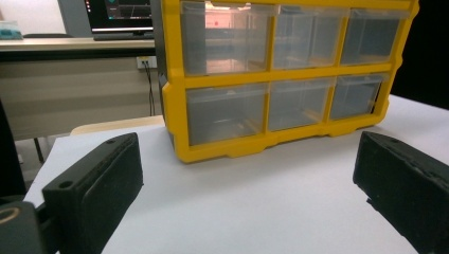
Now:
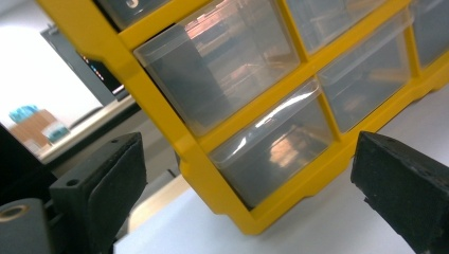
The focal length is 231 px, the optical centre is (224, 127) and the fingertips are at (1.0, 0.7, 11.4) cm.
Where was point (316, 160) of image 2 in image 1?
[243, 137]
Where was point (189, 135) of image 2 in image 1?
[182, 69]
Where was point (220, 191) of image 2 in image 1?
[180, 117]
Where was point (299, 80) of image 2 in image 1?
[259, 79]
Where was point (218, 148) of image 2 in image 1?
[193, 90]
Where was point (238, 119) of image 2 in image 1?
[214, 79]
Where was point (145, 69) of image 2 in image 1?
[180, 15]
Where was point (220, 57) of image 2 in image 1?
[217, 50]
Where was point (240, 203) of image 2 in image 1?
[187, 134]
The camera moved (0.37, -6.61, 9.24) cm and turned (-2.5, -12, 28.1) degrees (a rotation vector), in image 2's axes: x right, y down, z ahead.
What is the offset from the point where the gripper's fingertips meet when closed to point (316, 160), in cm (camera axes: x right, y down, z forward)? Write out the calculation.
In image 1: (243, 137)
Lens distortion: small
Without the rotation = (243, 137) rotated by (2.5, 12, -28.1) degrees = (291, 105)
Shift in y = 105 − 160 = -55 px
Pixels from centre = 105 − 127 = -22 px
Depth = (focal length × move down − pixels from centre × move ahead) / shift = (231 × (-6.61) − (-22) × 9.24) / (-55) = (-1526.91 − (-203.28)) / (-55) = -1323.63 / (-55) = 24.1 cm
Right of the camera = (x − centre x) × depth / focal length = (316 − 224) × 24.1 / 231 = 9.6 cm
Down from the camera = (y − centre y) × depth / focal length = (160 − 127) × 24.1 / 231 = 3.4 cm
From the fingertips = (right, down, depth) − fingertips = (9.6, 3.4, 24.1) − (1.0, 0.7, 11.4) = (8.6, 2.7, 12.7) cm
Would the fingertips close on that exact spot? no
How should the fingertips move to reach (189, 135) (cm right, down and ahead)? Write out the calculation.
In image 1: (182, 69)
Lens distortion: small
Without the rotation = (182, 69) rotated by (2.5, 12, -28.1) degrees = (205, 75)
Shift in y = 75 − 135 = -60 px
Pixels from centre = 75 − 127 = -52 px
Depth = (focal length × move down − pixels from centre × move ahead) / shift = (231 × (-6.61) − (-52) × 9.24) / (-60) = (-1526.91 − (-480.48)) / (-60) = -1046.43 / (-60) = 17.4 cm
Right of the camera = (x − centre x) × depth / focal length = (189 − 224) × 17.4 / 231 = -2.6 cm
Down from the camera = (y − centre y) × depth / focal length = (135 − 127) × 17.4 / 231 = 0.6 cm
From the fingertips = (right, down, depth) − fingertips = (-2.6, 0.6, 17.4) − (1.0, 0.7, 11.4) = (-3.6, -0.1, 6.0) cm
Would the fingertips close on that exact spot? no
